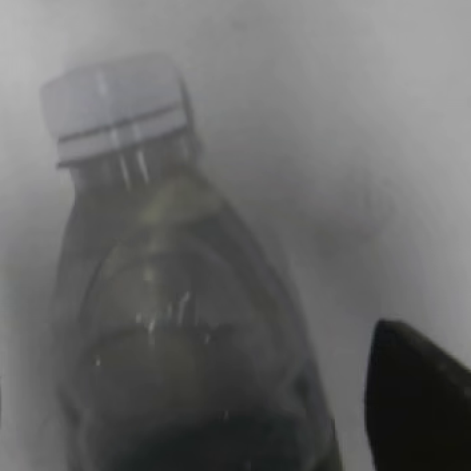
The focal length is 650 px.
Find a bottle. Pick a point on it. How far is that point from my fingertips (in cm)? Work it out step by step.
Where the fingertips would meet: at (180, 385), depth ≈ 12.0 cm
Bottle: at (194, 362), depth ≈ 16.5 cm
Ahead = object depth − fingertip depth = 16.5 − 12.0 = 4.5 cm
Right of the fingertips ≈ 0.4 cm
Down from the fingertips ≈ 0.7 cm
Total distance = √(ahead² + right² + down²) = √(4.5² + 0.4² + 0.7²) = 4.6 cm
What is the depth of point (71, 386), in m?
0.179
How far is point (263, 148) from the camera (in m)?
0.178
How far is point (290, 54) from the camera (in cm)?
17.5
